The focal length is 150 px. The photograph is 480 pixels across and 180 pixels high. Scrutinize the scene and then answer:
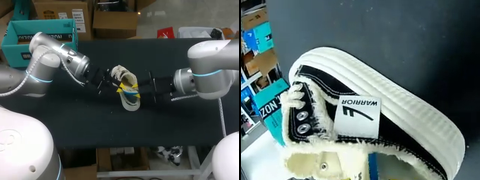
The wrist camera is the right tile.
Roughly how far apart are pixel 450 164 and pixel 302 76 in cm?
17.5

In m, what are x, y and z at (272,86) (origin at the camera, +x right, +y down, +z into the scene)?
(-0.340, -0.031, 0.507)

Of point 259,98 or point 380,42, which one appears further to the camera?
point 259,98

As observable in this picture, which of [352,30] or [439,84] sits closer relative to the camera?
[439,84]

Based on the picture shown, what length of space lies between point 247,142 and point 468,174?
4.031m

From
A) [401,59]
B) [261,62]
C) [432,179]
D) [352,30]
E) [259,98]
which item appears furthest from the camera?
[261,62]

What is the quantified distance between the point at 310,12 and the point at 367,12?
0.104 m

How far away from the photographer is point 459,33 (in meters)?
0.072

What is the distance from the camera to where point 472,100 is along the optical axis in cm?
8.3

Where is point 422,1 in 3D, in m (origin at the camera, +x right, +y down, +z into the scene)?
(0.038, -0.061, 0.079)

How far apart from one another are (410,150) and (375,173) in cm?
3.1

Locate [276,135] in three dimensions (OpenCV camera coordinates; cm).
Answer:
(-25.9, 12.5, 38.3)

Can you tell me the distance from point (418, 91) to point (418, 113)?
1.9cm

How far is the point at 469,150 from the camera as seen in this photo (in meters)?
0.096

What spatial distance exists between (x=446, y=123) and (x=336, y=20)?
0.483ft

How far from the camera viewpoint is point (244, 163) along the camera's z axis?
2.383 meters

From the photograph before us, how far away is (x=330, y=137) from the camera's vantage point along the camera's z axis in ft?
0.334

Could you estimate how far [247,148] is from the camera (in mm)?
2620

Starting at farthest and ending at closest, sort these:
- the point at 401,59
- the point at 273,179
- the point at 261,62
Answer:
the point at 273,179
the point at 261,62
the point at 401,59

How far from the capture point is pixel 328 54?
0.169 m

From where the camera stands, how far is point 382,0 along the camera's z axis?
101mm

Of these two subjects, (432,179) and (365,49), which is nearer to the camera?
(432,179)

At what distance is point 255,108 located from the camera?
8.796 feet
